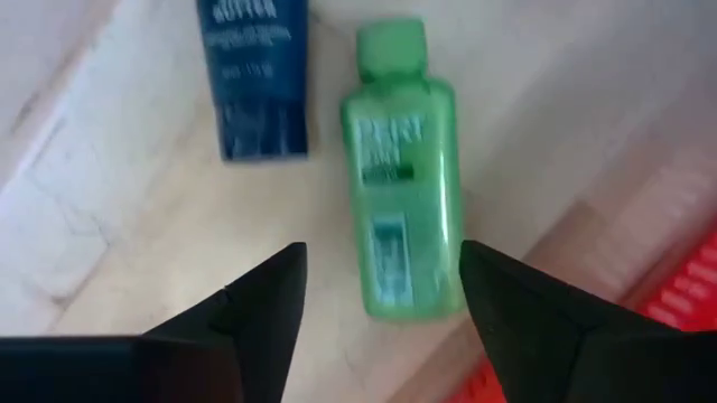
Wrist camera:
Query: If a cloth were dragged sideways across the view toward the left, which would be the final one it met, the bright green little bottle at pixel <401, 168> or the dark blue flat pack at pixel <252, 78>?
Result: the dark blue flat pack
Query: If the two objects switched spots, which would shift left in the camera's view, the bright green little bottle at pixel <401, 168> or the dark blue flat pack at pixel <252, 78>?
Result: the bright green little bottle
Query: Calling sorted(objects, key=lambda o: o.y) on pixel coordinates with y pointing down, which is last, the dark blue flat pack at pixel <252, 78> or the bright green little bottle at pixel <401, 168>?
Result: the bright green little bottle
